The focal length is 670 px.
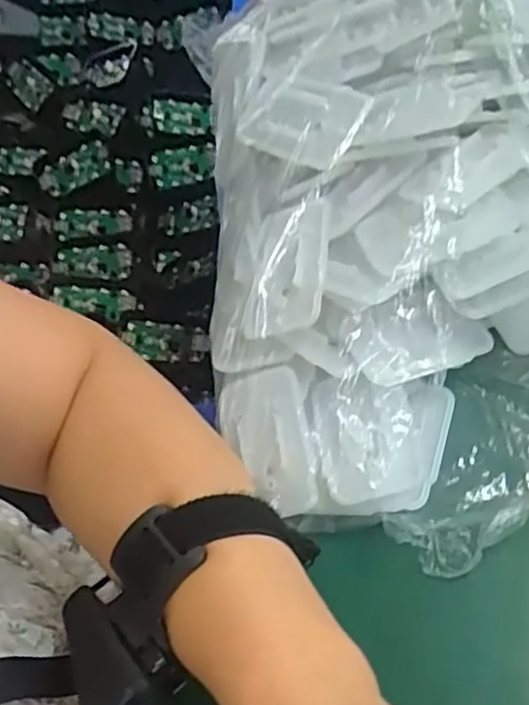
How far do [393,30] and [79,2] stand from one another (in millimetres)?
483

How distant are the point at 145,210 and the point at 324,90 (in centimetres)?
31.6

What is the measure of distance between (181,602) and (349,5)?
31.5cm

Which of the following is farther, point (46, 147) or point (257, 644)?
point (46, 147)

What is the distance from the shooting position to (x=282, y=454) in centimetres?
30.3

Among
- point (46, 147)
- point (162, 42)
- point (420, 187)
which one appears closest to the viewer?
point (420, 187)

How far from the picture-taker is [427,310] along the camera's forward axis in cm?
29.8

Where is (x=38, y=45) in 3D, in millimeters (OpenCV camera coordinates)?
(-201, -266, 733)

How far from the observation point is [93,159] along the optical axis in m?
0.63

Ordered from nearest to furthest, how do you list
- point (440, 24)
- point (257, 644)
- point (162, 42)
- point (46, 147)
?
point (257, 644) < point (440, 24) < point (46, 147) < point (162, 42)

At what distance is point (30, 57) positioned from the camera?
2.342ft

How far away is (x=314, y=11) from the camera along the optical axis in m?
0.40

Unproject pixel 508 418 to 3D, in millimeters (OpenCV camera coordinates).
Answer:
(118, 33, 314)

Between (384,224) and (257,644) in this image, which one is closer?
(257,644)

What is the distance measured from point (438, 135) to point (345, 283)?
0.259ft

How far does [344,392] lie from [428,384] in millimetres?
53

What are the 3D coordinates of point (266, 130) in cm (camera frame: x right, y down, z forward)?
(0.4, -10.3, 37.0)

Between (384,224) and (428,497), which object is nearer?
(428,497)

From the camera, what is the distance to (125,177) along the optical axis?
65.4 cm

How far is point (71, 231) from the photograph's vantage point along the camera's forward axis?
2.068 feet

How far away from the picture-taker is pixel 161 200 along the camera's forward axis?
2.158ft

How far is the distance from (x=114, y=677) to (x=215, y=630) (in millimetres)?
49

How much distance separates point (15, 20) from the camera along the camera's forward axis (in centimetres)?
73.3
